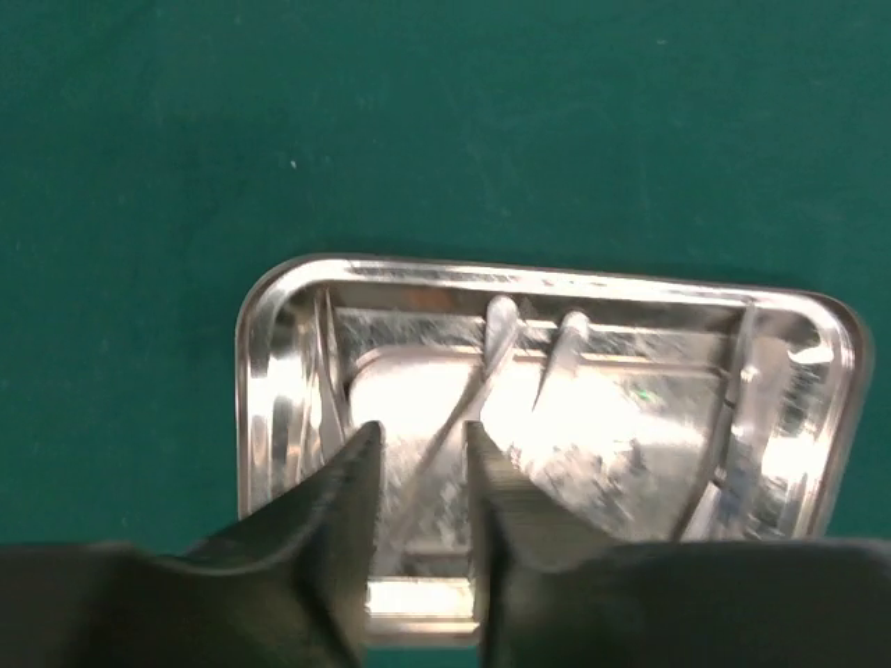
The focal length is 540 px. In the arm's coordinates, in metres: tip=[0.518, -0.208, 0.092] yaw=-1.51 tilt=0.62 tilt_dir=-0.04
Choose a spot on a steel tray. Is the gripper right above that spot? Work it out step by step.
Steel tray: at (688, 369)
Going straight down, the gripper lands at: (419, 365)
Error right in the image: about 0.109 m
Error up in the image: about -0.003 m
Image right, in the arm's axes = (cos(yaw), sin(yaw)) = (cos(-1.51), sin(-1.51)) = (0.061, -0.998)
Image up, in the arm's axes = (-sin(yaw), cos(yaw)) = (0.998, 0.061)
Move = error right * image right + error up * image up = 0.109 * (0.061, -0.998) + (-0.003) * (0.998, 0.061) = (0.004, -0.109) m
New position = tip + move = (0.518, -0.208) + (0.004, -0.109) = (0.522, -0.317) m
Length of the move = sqrt(0.004^2 + (-0.109)^2) = 0.109 m
Lined up (within 0.02 m)? 0.109 >= 0.02, so no
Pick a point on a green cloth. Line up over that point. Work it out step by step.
Green cloth: at (192, 145)
Going straight down, the gripper lands at: (419, 365)
Error right in the image: about -0.077 m
Error up in the image: about 0.080 m
Image right, in the arm's axes = (cos(yaw), sin(yaw)) = (cos(-1.51), sin(-1.51)) = (0.061, -0.998)
Image up, in the arm's axes = (-sin(yaw), cos(yaw)) = (0.998, 0.061)
Move = error right * image right + error up * image up = -0.077 * (0.061, -0.998) + 0.080 * (0.998, 0.061) = (0.075, 0.082) m
New position = tip + move = (0.518, -0.208) + (0.075, 0.082) = (0.593, -0.126) m
Length of the move = sqrt(0.075^2 + 0.082^2) = 0.111 m
Lined up to begin with (within 0.02 m)? 0.111 >= 0.02, so no
